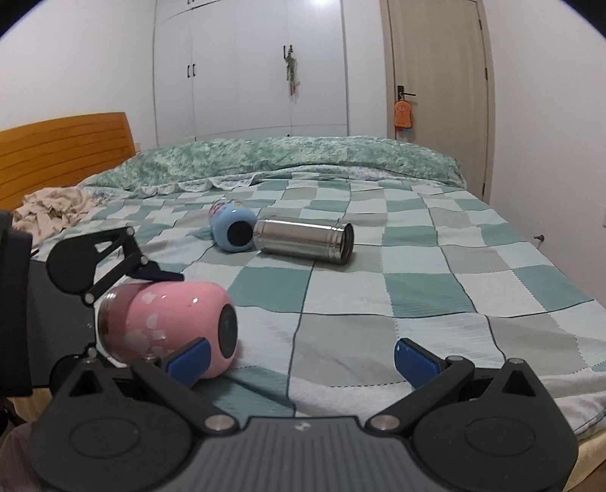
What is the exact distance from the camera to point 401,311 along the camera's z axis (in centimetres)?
29.8

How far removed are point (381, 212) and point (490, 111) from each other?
2.089 metres

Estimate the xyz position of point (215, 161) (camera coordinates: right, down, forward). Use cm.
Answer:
(-40.0, -49.9, 115.0)

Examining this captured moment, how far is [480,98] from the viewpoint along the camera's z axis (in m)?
1.644

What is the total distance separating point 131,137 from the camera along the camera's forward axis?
179.9cm

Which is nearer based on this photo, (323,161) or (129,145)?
(323,161)

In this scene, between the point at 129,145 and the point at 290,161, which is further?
the point at 129,145

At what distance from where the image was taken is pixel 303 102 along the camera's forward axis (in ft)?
6.356

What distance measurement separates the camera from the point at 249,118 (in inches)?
80.74

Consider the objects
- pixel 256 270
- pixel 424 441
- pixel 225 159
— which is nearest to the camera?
pixel 424 441

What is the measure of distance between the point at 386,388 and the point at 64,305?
0.829 feet

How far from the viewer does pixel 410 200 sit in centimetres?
70.9

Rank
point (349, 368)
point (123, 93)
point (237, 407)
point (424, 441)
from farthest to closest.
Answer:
1. point (123, 93)
2. point (349, 368)
3. point (237, 407)
4. point (424, 441)

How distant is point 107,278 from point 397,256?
1.272ft

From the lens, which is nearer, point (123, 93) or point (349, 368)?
point (349, 368)

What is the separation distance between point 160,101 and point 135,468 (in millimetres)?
2913

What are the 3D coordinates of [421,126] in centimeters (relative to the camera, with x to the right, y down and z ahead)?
(92.2, -115.2, 187.6)

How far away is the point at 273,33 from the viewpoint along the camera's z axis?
1659 mm

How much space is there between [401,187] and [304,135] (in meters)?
1.504

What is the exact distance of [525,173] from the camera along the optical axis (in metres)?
1.448

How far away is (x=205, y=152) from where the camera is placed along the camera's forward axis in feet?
3.953

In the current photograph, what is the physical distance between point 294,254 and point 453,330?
269 millimetres

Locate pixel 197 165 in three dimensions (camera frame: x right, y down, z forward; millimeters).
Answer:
(-487, -488, 1159)
